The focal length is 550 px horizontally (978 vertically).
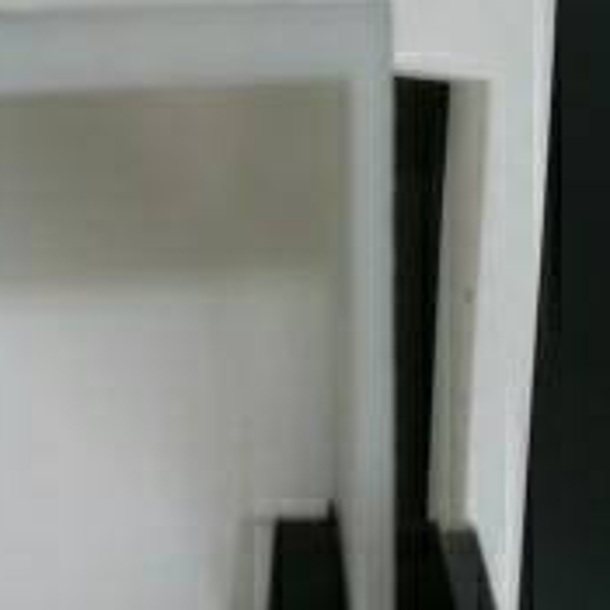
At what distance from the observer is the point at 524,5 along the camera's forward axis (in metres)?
0.164

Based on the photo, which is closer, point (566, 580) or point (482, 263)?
point (482, 263)

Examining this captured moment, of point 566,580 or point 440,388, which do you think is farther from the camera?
point 566,580

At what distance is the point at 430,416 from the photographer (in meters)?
0.204

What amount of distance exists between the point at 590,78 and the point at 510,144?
55 millimetres

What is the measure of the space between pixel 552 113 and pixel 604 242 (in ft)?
0.118

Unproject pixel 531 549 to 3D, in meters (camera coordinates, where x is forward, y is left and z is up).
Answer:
(0.216, -0.088, -0.053)

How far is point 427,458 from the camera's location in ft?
0.675

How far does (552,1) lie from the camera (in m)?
0.165

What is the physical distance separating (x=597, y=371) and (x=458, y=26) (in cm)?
10.4

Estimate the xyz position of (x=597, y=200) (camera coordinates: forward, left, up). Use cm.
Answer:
(20.4, -11.0, 2.2)

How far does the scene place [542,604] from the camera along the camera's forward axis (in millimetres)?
219

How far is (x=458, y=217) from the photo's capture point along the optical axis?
185mm

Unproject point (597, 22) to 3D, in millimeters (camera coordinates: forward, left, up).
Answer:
(197, -106, 58)

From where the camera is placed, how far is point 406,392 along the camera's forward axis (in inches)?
7.94

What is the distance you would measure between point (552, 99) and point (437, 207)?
0.157ft

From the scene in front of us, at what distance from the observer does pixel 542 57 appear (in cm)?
16.6

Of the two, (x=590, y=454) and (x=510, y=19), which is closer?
(x=510, y=19)

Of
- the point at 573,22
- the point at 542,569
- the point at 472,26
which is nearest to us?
the point at 472,26

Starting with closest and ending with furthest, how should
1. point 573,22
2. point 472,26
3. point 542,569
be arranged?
point 472,26, point 573,22, point 542,569

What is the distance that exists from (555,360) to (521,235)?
0.053m

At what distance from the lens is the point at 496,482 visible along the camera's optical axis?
0.583 feet
